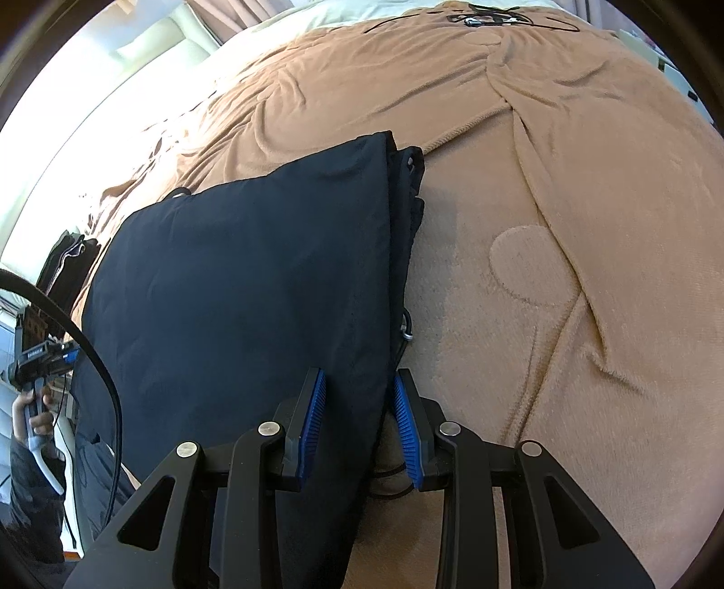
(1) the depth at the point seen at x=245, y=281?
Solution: Approximately 14.5cm.
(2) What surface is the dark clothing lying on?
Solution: It is lying on a soft tan blanket.
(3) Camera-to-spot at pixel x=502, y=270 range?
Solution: Approximately 12.5cm.
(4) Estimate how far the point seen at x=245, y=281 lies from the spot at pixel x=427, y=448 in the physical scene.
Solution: Approximately 12.2cm.
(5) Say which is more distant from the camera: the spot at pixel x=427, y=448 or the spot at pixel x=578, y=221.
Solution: The spot at pixel x=578, y=221.
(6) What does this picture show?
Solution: A gripper with blue-padded jaws is at the edge of a dark, folded piece of clothing lying on a tan blanket, with a hand holding another gripper at the left.
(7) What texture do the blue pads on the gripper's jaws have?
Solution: Fine parallel ridges
